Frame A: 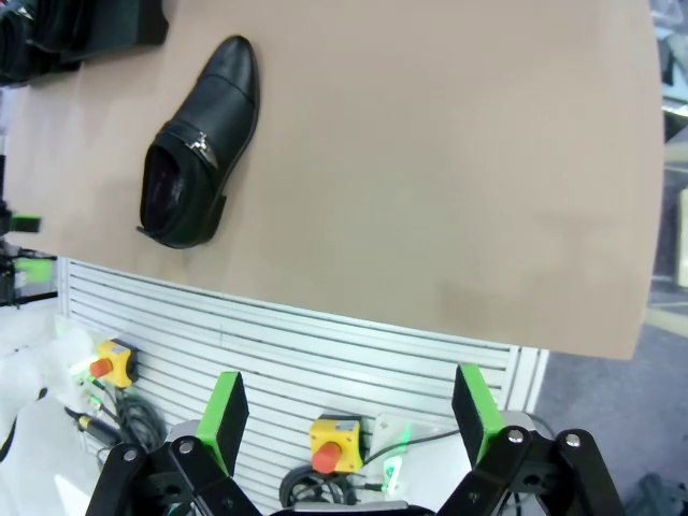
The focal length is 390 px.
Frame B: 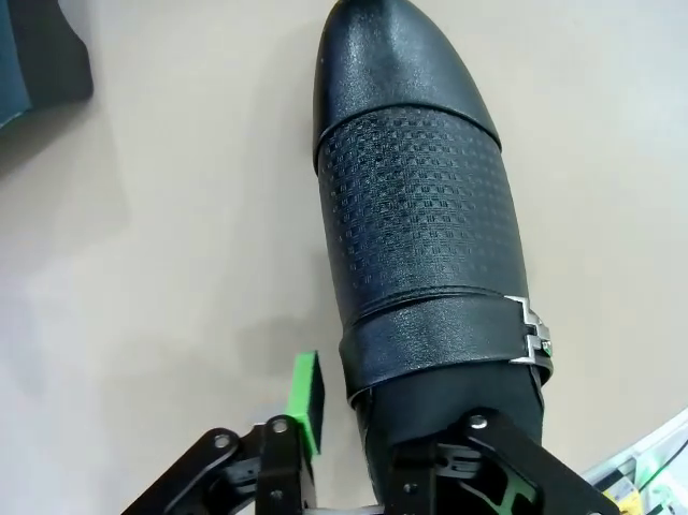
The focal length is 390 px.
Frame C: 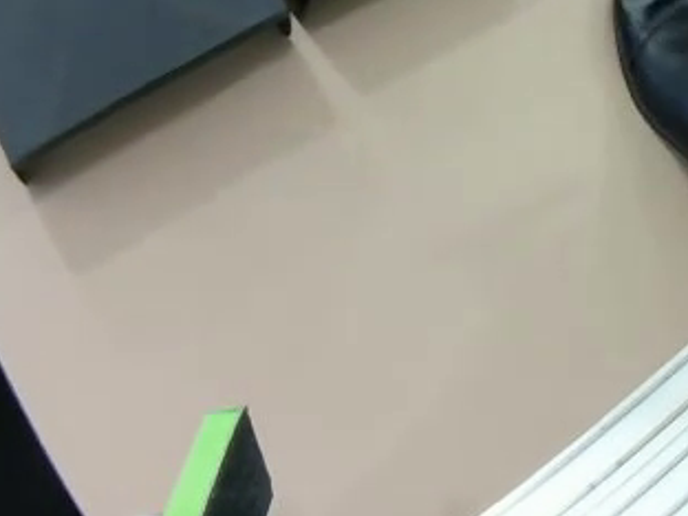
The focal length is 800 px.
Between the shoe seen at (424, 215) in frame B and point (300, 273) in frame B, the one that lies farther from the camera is point (300, 273) in frame B.
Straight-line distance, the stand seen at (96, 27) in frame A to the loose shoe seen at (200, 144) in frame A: 328 millimetres.
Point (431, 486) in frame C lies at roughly 486 millimetres from the camera.
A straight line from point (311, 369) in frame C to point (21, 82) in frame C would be 269 millimetres long.
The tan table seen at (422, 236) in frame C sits 535 millimetres from the camera.
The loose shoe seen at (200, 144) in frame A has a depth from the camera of 396 millimetres.
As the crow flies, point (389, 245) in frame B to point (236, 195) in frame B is 95 millimetres.
